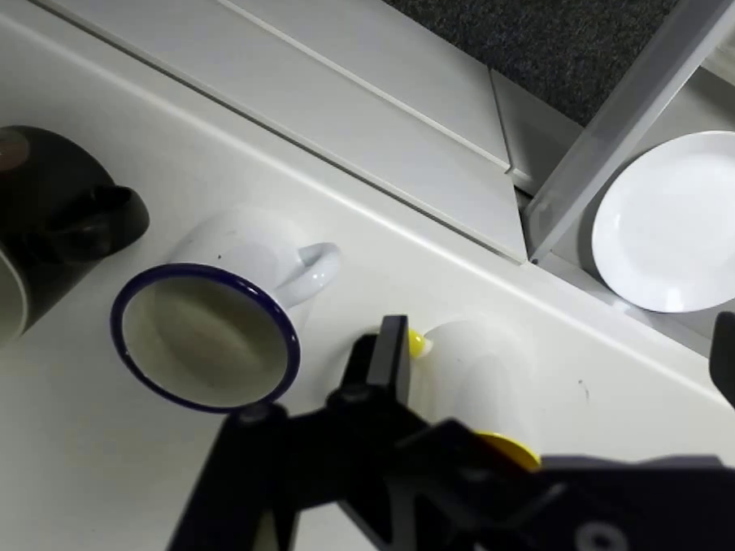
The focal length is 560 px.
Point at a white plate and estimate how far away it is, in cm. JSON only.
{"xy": [698, 215], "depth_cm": 53.1}
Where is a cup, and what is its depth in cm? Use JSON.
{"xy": [210, 311], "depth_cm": 34.7}
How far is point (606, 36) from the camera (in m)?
1.11
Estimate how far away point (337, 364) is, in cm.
38.2
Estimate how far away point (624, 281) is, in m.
0.56
